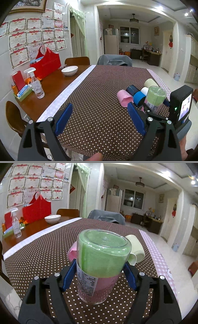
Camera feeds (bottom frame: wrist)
Distance of the surface at column 157, row 194 from the lens?
=> 10.2 feet
Camera-to-dotted tablecloth seen at column 43, row 252 range?
=> 0.8 feet
Tell me how far into the scene the surface at column 73, row 178 sits, measured from the camera.
=> 5.8 feet
Estimate the distance between the camera and the surface at column 110, row 199.
=> 11.2 feet
Estimate the distance that separates the dotted tablecloth seen at column 43, row 252 and the surface at column 110, row 199.
=> 12.6 feet
Which has the lower depth value, the surface at column 86, row 204 or the surface at column 82, row 225?
=> the surface at column 82, row 225
